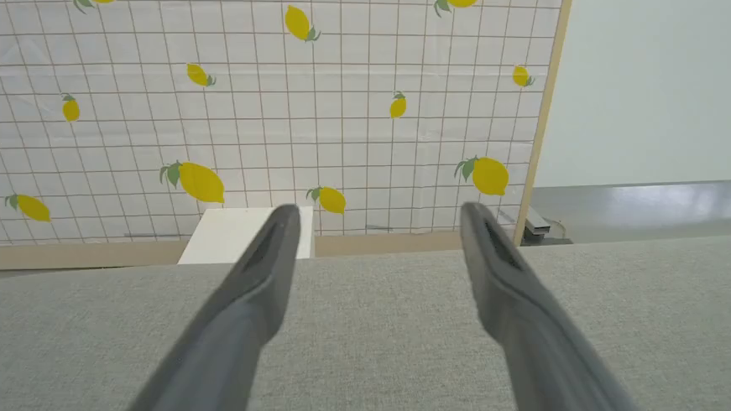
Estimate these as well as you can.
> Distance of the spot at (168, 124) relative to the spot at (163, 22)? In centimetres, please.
approximately 18.3 cm
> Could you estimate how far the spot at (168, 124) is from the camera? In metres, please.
approximately 0.768 m
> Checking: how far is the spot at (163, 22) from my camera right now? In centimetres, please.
approximately 68.0 cm
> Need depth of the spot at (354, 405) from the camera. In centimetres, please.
approximately 22.9 cm
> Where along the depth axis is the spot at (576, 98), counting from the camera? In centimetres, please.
approximately 101.3 cm
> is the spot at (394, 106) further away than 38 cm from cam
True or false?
true
